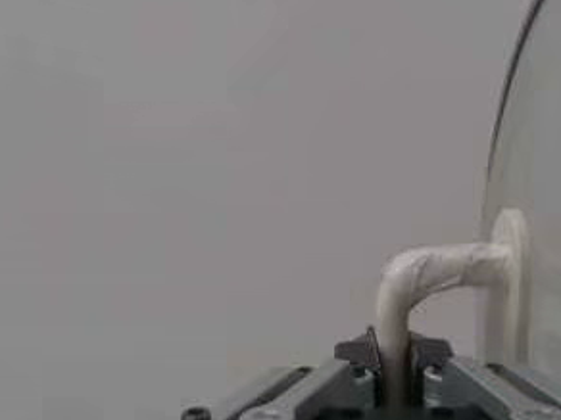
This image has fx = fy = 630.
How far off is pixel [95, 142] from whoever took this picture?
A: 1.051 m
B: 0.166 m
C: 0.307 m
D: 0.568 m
D
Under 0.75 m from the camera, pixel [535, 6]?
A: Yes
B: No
A
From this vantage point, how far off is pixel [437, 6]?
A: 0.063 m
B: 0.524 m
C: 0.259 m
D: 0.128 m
B
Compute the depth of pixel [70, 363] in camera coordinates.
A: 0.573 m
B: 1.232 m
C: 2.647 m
A
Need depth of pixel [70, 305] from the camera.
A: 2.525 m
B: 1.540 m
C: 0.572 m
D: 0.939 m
C
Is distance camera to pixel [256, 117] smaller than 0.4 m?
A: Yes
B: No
B
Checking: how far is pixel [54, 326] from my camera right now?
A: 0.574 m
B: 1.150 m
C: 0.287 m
A
